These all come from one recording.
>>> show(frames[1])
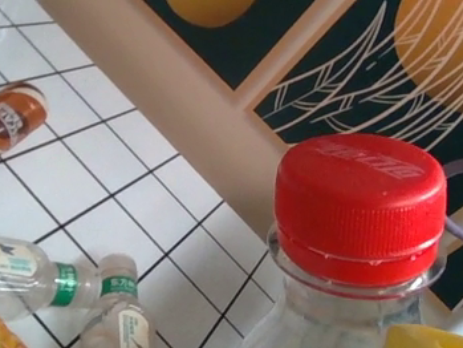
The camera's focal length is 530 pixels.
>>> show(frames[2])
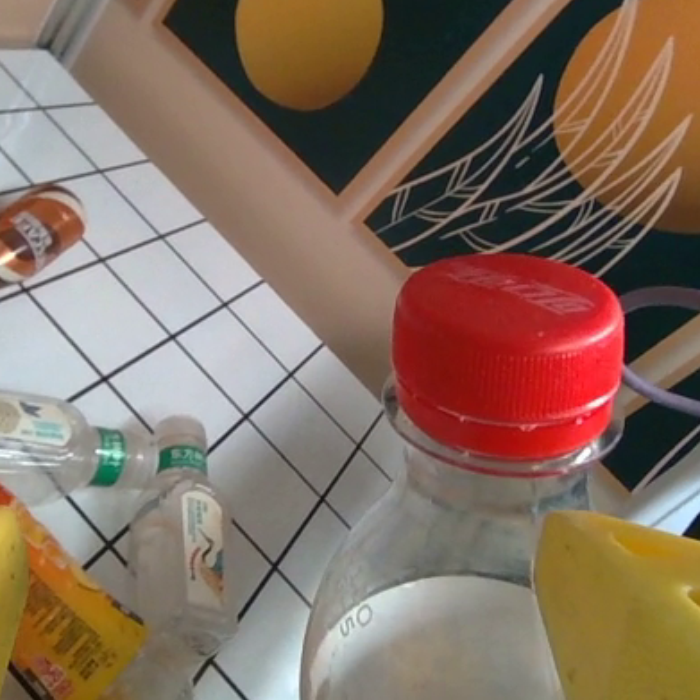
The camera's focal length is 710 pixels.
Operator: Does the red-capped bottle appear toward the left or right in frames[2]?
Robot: right
